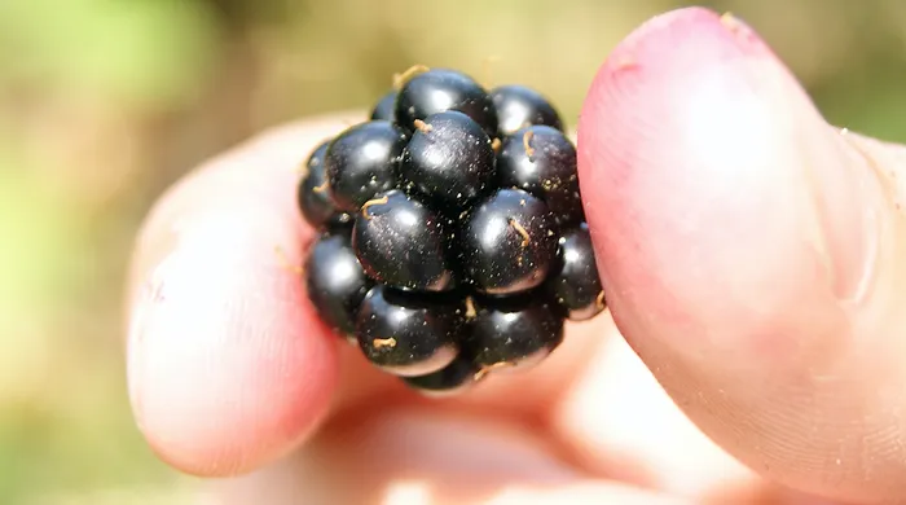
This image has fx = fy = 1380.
Q1. Before I do anything, I need to know how wide the blackberry at column 449, row 232 is. Tell me briefly.
A1. Edge to edge, the blackberry at column 449, row 232 spans 0.7 in.

Q2. please estimate depth for the blackberry at column 449, row 232
Tell me briefly.
A2. Along the camera's viewing axis, the blackberry at column 449, row 232 is 3.1 in out.

